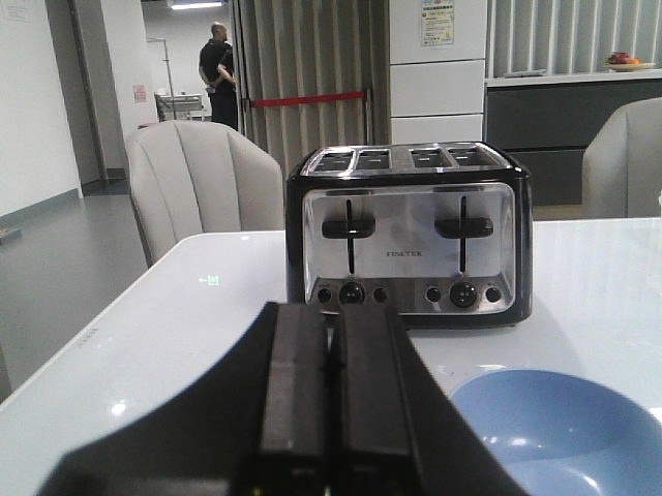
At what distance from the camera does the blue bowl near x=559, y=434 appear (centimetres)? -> 36.2 centimetres
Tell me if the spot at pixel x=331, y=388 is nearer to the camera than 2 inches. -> No
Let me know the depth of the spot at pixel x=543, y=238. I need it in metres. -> 0.830 metres
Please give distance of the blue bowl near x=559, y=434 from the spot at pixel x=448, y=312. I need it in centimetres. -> 17.8 centimetres
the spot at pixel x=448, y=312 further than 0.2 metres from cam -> Yes
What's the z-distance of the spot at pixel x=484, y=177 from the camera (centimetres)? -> 50.0 centimetres
